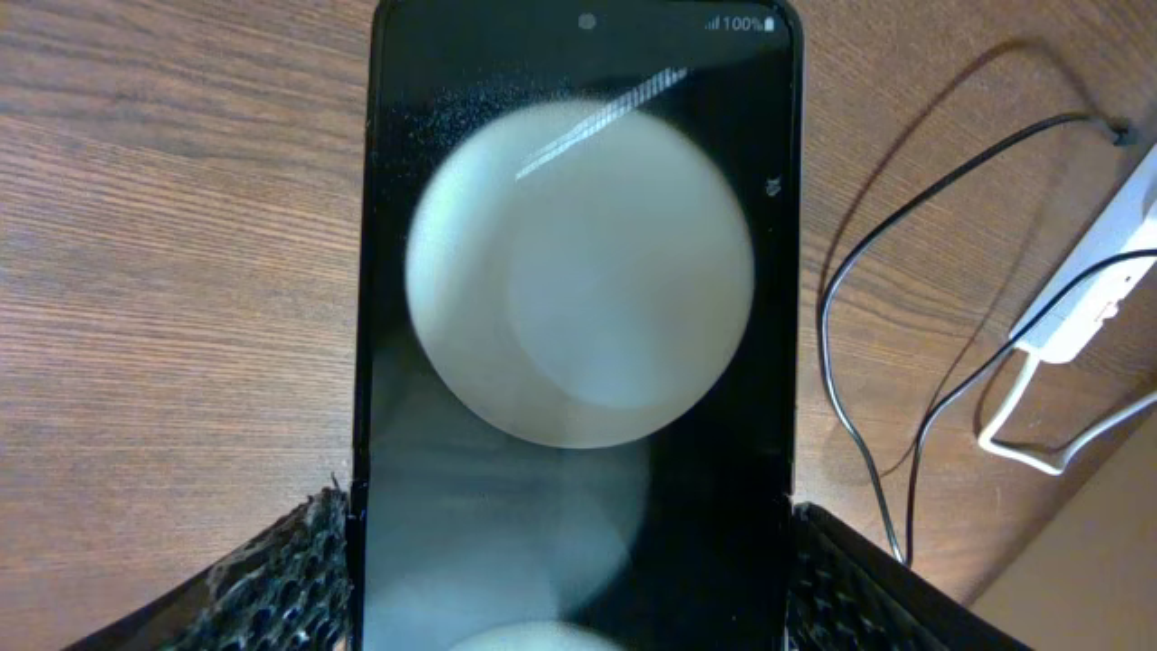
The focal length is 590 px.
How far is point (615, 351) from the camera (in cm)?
8.9
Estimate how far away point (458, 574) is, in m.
0.095
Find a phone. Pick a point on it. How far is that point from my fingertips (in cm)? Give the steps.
Where the fingertips would meet: at (573, 535), depth ≈ 9.5 cm
Phone: at (581, 290), depth ≈ 8.6 cm
Forward = object depth − fingertip depth = 8.6 − 9.5 = -0.9 cm
Right of the fingertips ≈ 0.1 cm
Down from the fingertips ≈ -3.9 cm
Straight-line distance = √(forward² + right² + down²) = √((-0.9)² + 0.1² + (-3.9)²) = 4.0 cm
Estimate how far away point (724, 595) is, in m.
0.095
